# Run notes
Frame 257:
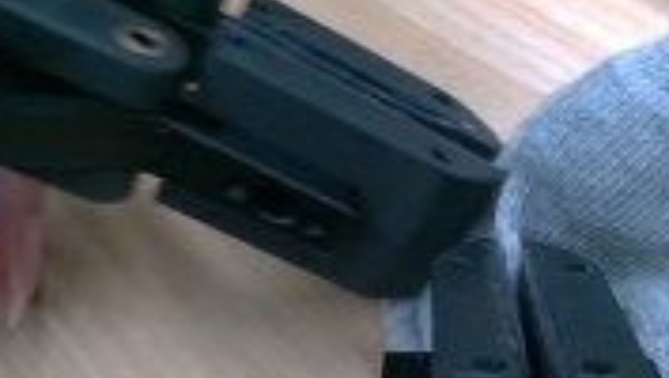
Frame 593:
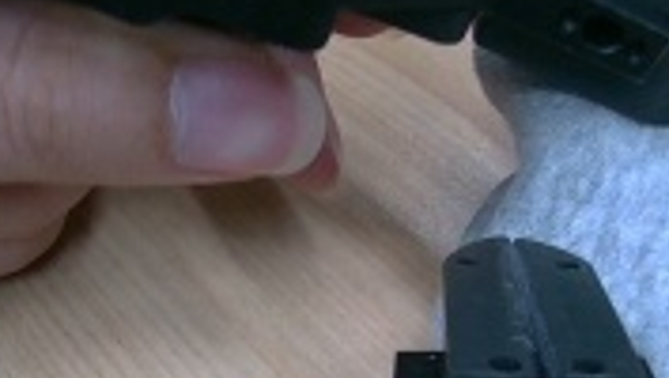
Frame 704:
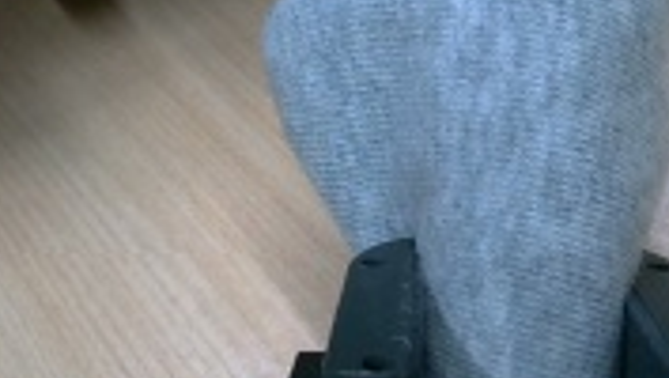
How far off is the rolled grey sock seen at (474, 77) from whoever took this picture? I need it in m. ~0.084 m.
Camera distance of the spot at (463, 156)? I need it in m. ~0.084 m.
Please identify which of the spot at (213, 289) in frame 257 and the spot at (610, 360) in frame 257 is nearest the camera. The spot at (610, 360) in frame 257.
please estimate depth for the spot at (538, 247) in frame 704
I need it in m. ~0.080 m.
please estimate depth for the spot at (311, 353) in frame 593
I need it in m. ~0.135 m.
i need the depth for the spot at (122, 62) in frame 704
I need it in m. ~0.192 m.
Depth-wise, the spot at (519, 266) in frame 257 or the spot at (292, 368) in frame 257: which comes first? The spot at (519, 266) in frame 257.
